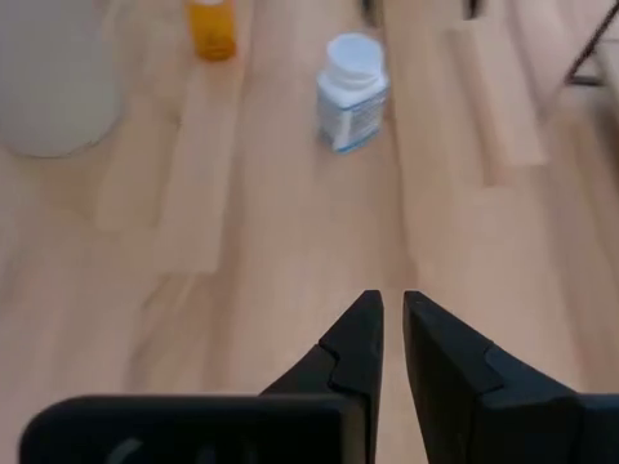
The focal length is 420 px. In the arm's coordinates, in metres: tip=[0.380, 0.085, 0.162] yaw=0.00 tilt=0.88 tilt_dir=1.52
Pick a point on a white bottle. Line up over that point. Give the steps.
White bottle: pixel (352, 79)
Going straight down, the gripper lands at: (354, 405)
Gap right in the image: about -0.009 m
Gap up in the image: about 0.200 m
Image right, in the arm's axes = (cos(yaw), sin(yaw)) = (cos(0.00), sin(0.00)) = (1.000, 0.000)
Image up, in the arm's axes = (-sin(yaw), cos(yaw)) = (0.000, 1.000)
Move = gap right * image right + gap up * image up = -0.009 * (1.000, 0.000) + 0.200 * (0.000, 1.000) = (-0.009, 0.200) m
Goal = tip + move = (0.380, 0.085) + (-0.009, 0.200) = (0.371, 0.285) m
Distance to move = sqrt((-0.009)^2 + 0.200^2) = 0.200 m
Lined up before moving (within 0.02 m)? 0.200 >= 0.02, so no
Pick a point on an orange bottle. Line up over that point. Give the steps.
Orange bottle: pixel (212, 19)
Going straight down, the gripper lands at: (354, 405)
Gap right in the image: about -0.129 m
Gap up in the image: about 0.297 m
Image right, in the arm's axes = (cos(yaw), sin(yaw)) = (cos(0.00), sin(0.00)) = (1.000, 0.000)
Image up, in the arm's axes = (-sin(yaw), cos(yaw)) = (0.000, 1.000)
Move = gap right * image right + gap up * image up = -0.129 * (1.000, 0.000) + 0.297 * (0.000, 1.000) = (-0.129, 0.297) m
Goal = tip + move = (0.380, 0.085) + (-0.129, 0.297) = (0.251, 0.382) m
Distance to move = sqrt((-0.129)^2 + 0.297^2) = 0.324 m
Lined up before moving (within 0.02 m)? 0.324 >= 0.02, so no
